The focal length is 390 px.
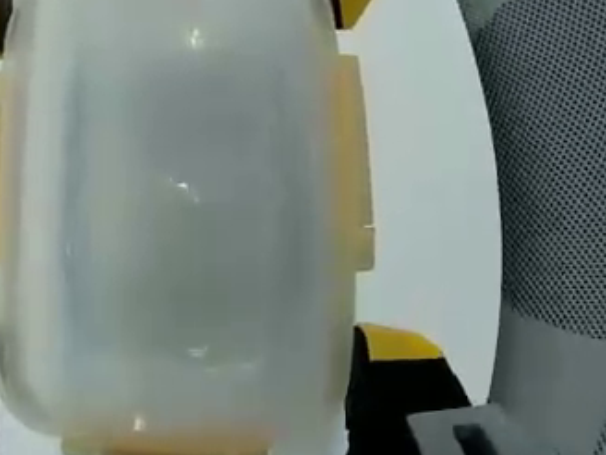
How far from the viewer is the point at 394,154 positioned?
0.193 meters

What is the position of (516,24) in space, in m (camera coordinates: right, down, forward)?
(0.156, -0.120, 0.212)

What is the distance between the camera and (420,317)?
19.6cm

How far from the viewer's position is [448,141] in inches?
7.86

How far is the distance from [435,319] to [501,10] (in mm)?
199

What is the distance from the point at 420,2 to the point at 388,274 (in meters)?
0.153

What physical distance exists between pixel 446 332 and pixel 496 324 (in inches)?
1.47

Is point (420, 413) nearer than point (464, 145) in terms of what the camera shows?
Yes

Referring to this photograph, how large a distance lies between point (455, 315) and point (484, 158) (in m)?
0.085

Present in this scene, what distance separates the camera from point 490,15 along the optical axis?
22.5 centimetres

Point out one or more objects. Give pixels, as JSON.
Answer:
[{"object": "clear plastic food container", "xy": [174, 182]}]

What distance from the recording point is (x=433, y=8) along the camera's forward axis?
201 mm

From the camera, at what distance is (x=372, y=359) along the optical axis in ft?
0.324

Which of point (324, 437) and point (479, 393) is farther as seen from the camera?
point (479, 393)

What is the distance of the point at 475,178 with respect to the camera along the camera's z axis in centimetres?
20.3

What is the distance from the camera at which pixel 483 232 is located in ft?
0.669

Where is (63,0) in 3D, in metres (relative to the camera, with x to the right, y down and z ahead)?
(-0.083, -0.081, 0.104)

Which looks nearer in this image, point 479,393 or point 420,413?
point 420,413
